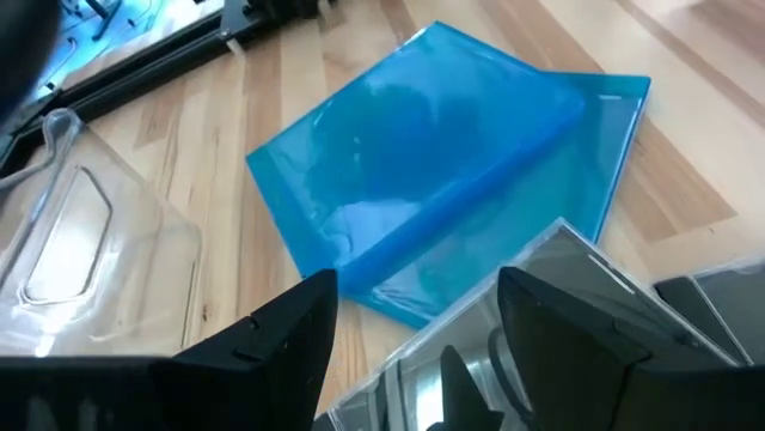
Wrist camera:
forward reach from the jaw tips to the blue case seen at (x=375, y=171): 13.5 centimeters.
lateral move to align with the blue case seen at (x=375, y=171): Left by 1.6 centimeters.
